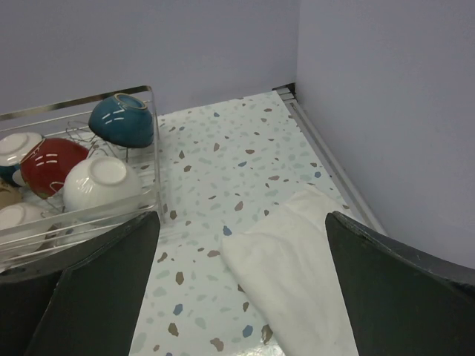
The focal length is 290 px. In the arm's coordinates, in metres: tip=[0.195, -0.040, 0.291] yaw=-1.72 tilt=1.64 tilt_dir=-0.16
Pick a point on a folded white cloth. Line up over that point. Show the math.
Folded white cloth: at (297, 268)
Spot straight below the gripper: below the image
Error right in the image ≈ 0.048 m
Error up in the image ≈ 0.102 m
Image right, in the arm's axes = (cos(yaw), sin(yaw)) = (cos(-1.72), sin(-1.72)) = (-0.149, -0.989)
Image up, in the arm's axes = (-sin(yaw), cos(yaw)) = (0.989, -0.149)
Move = error right * image right + error up * image up = 0.048 * (-0.149, -0.989) + 0.102 * (0.989, -0.149) = (0.094, -0.063) m
New position = tip + move = (0.195, -0.040) + (0.094, -0.063) = (0.289, -0.103) m
Distance to move = sqrt(0.094^2 + (-0.063)^2) = 0.113 m
Already lined up (within 0.02 m)? 0.113 >= 0.02, so no
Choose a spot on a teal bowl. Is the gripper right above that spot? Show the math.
Teal bowl: at (122, 121)
Spot straight below the gripper: below the image
Error right in the image ≈ -0.231 m
Error up in the image ≈ 0.348 m
Image right, in the arm's axes = (cos(yaw), sin(yaw)) = (cos(-1.72), sin(-1.72)) = (-0.149, -0.989)
Image up, in the arm's axes = (-sin(yaw), cos(yaw)) = (0.989, -0.149)
Move = error right * image right + error up * image up = -0.231 * (-0.149, -0.989) + 0.348 * (0.989, -0.149) = (0.379, 0.177) m
New position = tip + move = (0.195, -0.040) + (0.379, 0.177) = (0.574, 0.137) m
Distance to move = sqrt(0.379^2 + 0.177^2) = 0.418 m
Lined up (within 0.02 m)? 0.418 >= 0.02, so no
